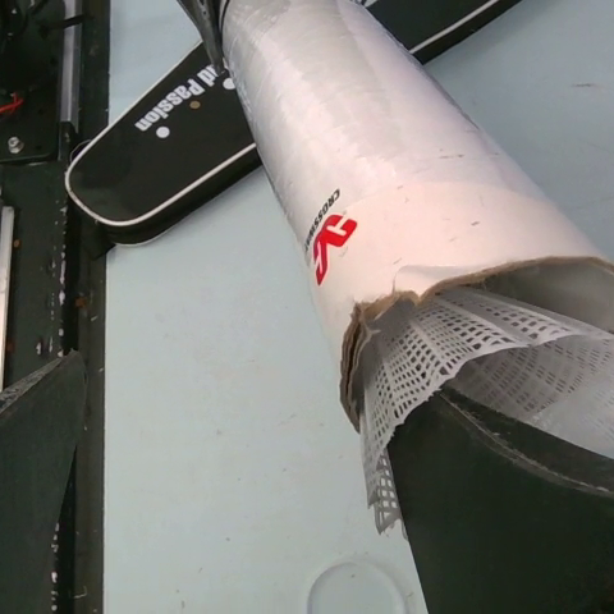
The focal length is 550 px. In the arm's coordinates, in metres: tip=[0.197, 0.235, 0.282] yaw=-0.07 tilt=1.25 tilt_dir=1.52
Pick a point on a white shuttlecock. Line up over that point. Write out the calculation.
White shuttlecock: pixel (534, 363)
Where the gripper would land: (254, 460)
Offset right in the picture ≈ 0.074 m
Offset up in the picture ≈ -0.004 m
Picture right, in the arm's axes = (cos(yaw), sin(yaw)) = (cos(-0.07), sin(-0.07)) = (0.998, -0.070)
Picture up, in the arm's axes = (-sin(yaw), cos(yaw)) = (0.070, 0.998)
Move = offset right * picture right + offset up * picture up = 0.074 * (0.998, -0.070) + (-0.004) * (0.070, 0.998) = (0.074, -0.009) m
Goal = tip + move = (0.197, 0.235) + (0.074, -0.009) = (0.271, 0.226) m
Length of the move = sqrt(0.074^2 + (-0.009)^2) = 0.075 m
Already lined up (within 0.02 m)? 0.075 >= 0.02, so no
